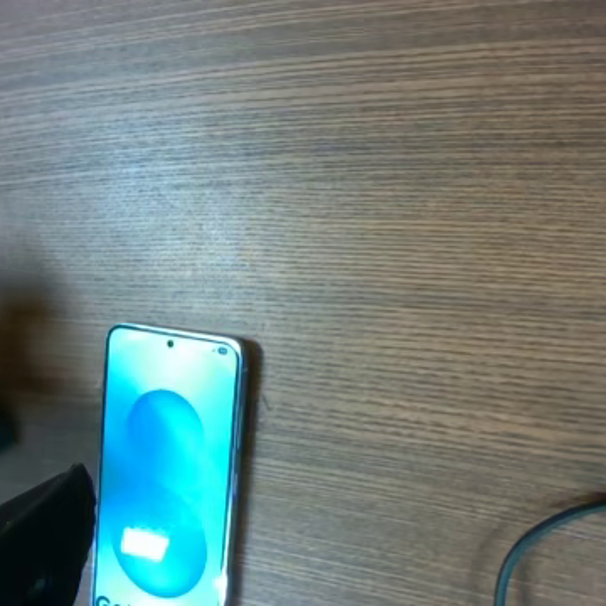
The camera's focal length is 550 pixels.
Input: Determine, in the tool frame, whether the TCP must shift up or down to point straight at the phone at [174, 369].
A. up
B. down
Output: B
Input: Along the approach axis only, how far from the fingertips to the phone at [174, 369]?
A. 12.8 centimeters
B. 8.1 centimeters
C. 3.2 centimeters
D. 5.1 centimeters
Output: A
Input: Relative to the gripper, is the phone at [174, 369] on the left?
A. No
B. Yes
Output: B
